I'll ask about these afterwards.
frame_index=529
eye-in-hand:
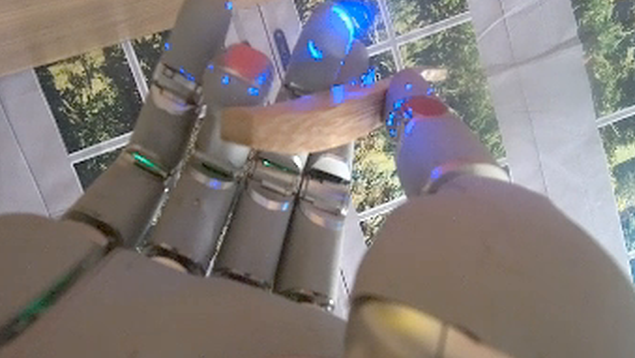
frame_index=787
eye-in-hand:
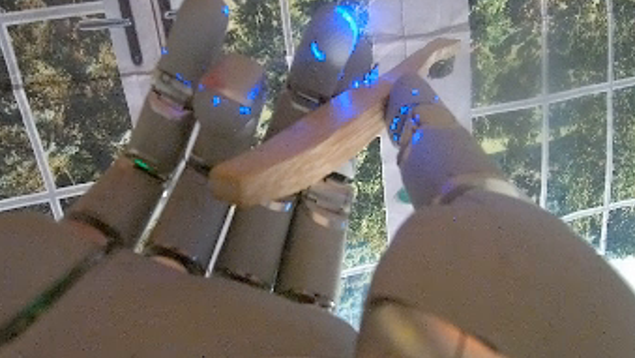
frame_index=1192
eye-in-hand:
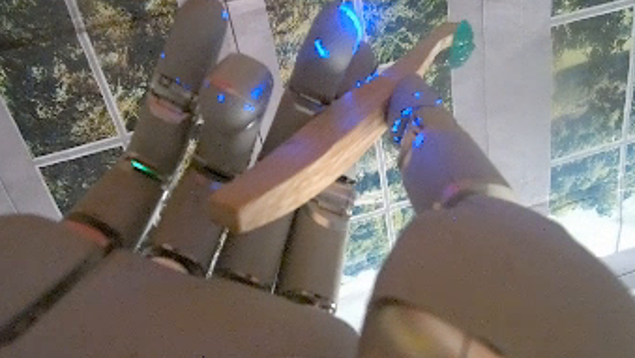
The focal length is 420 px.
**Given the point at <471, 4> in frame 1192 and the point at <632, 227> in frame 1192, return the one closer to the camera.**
The point at <471, 4> in frame 1192.

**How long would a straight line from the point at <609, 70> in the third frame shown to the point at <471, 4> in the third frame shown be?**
25.0 centimeters.

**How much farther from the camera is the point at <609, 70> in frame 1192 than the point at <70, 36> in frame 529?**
21.4 centimeters.

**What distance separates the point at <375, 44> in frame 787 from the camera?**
58.3 centimeters.

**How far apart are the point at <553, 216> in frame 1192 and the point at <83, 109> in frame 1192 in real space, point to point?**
72.5 centimeters.

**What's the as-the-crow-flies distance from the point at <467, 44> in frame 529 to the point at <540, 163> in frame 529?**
19.7 centimeters.

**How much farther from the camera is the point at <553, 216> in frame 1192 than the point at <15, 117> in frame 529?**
20.4 centimeters.

